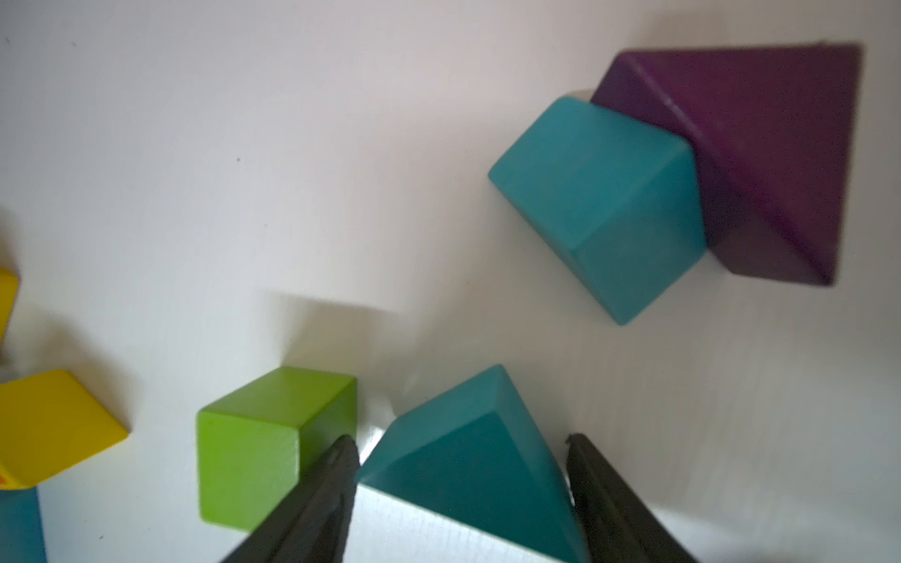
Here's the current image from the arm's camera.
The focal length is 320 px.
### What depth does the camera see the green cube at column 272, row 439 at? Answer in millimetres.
Roughly 79 millimetres.

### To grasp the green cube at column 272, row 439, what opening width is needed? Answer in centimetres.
I'd say 3.0 centimetres.

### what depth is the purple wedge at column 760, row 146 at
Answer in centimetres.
The camera is 5.8 centimetres from the purple wedge at column 760, row 146.

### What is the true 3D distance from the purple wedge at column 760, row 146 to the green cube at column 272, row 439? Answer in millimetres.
121 millimetres

